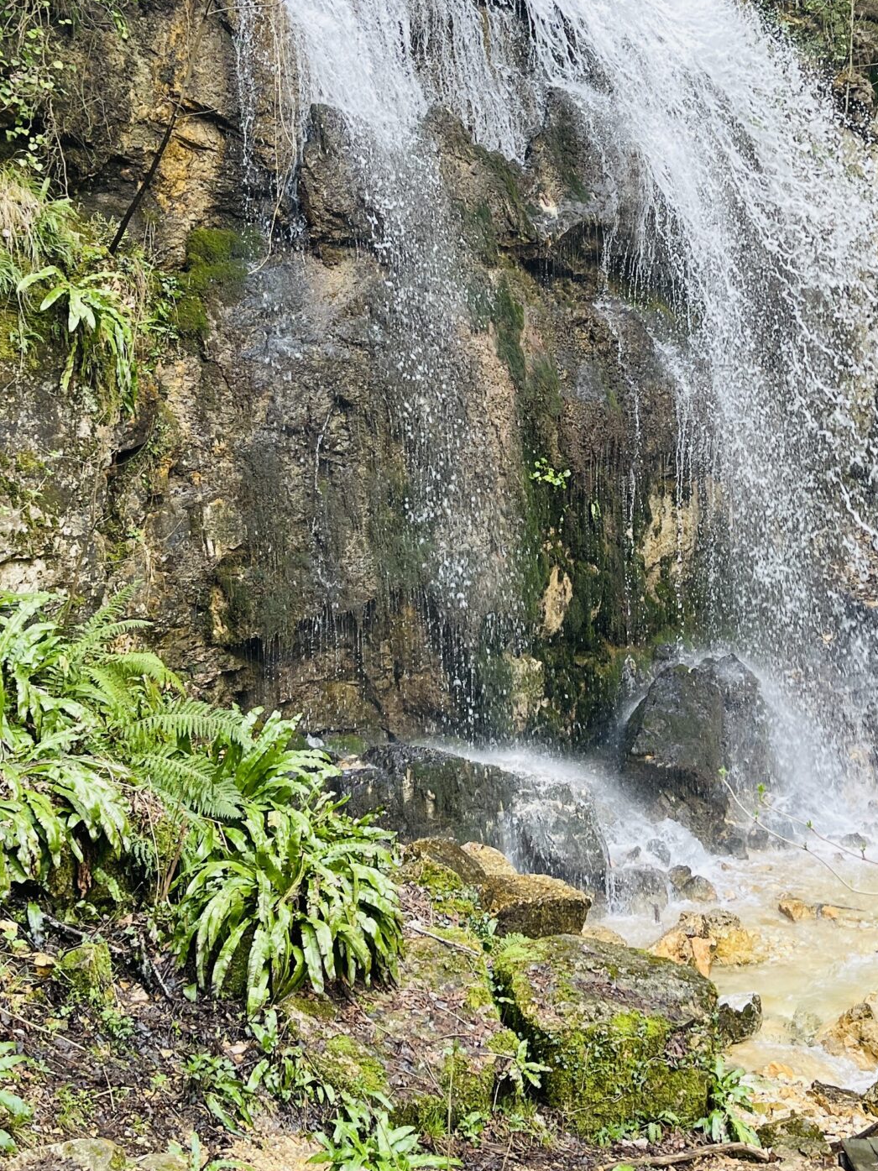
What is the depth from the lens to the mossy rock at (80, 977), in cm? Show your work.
Opposite edges: (98, 939), (98, 1006)
Real size across the line of sight ≈ 21.9 cm
Size in pixels = 1006 − 939 = 67 px
Focal length ≈ 1190 px
Depth = focal length × real size / size in pixels = 1190 × 21.9 / 67 = 389.0 cm
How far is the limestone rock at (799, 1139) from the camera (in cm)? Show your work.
Opposite edges: (758, 1132), (829, 1144)
Real size across the line of sight ≈ 28.9 cm
Size in pixels = √((829 − 758)² + (1144 − 1132)²) = 72 px
Depth = focal length × real size / size in pixels = 1190 × 28.9 / 72 = 477.7 cm
